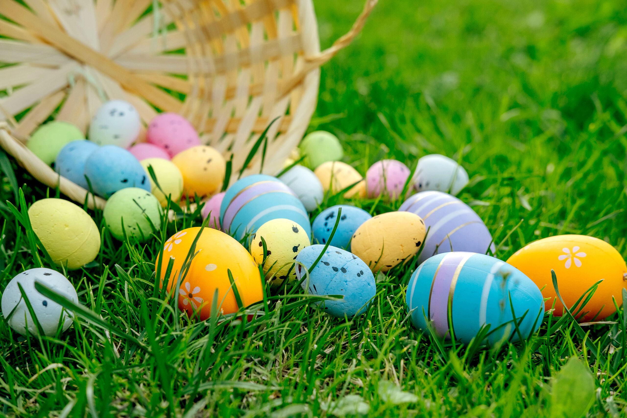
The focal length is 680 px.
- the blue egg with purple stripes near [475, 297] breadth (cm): 4
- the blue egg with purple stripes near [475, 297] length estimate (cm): 6
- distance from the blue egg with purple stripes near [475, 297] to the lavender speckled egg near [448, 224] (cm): 7
